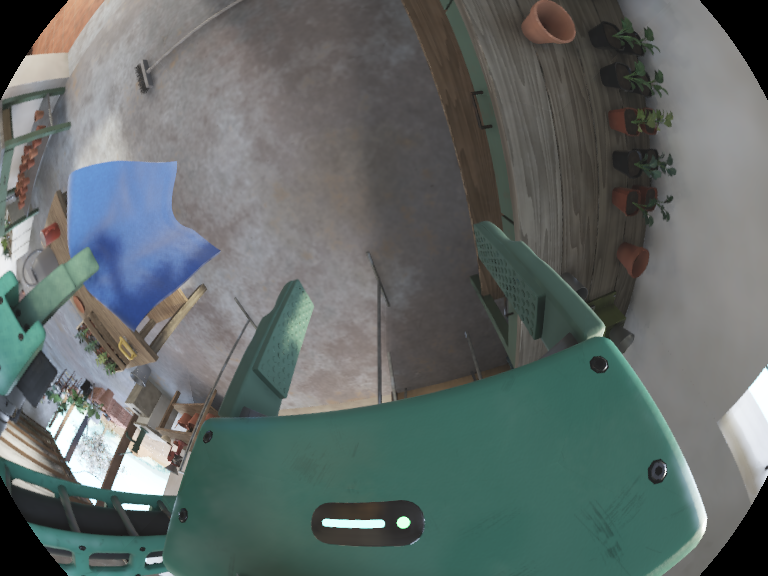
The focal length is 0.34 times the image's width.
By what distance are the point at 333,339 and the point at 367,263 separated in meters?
0.734

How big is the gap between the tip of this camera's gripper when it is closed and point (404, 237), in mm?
1438

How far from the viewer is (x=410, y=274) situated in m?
1.689

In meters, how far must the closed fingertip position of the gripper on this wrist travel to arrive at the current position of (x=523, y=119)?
0.608

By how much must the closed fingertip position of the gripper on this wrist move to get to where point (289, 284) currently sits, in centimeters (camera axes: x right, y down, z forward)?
(-5.7, 1.0, -0.2)

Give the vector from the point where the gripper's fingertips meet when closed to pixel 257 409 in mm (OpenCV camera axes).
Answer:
(-52, 59, -61)

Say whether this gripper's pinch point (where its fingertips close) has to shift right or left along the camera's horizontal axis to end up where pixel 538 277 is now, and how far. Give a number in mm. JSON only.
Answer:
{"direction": "right", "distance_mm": 52}

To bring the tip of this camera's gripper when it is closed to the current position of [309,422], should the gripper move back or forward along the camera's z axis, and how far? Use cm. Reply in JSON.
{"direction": "back", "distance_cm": 9.7}

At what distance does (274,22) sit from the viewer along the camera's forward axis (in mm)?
780

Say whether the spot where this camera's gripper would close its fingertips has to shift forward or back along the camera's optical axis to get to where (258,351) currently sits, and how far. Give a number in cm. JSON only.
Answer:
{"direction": "back", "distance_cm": 4.7}

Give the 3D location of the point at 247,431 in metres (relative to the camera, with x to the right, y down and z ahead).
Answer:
(-0.033, 0.035, 0.050)

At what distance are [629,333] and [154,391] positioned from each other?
16.483 feet

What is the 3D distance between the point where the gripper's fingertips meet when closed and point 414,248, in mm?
1474

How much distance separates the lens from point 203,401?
2.696 metres

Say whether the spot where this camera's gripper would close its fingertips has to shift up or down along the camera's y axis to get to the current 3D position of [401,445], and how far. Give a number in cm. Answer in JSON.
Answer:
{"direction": "down", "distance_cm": 3.9}

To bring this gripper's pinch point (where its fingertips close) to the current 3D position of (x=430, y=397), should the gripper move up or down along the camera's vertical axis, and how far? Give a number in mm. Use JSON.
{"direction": "down", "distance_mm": 33}

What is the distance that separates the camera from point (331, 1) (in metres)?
0.740

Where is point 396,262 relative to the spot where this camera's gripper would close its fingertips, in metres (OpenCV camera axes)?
(0.078, -0.151, 1.494)

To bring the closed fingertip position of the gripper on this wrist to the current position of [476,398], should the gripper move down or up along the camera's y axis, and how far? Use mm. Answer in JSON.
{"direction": "down", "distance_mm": 32}

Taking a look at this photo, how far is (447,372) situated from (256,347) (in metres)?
2.383
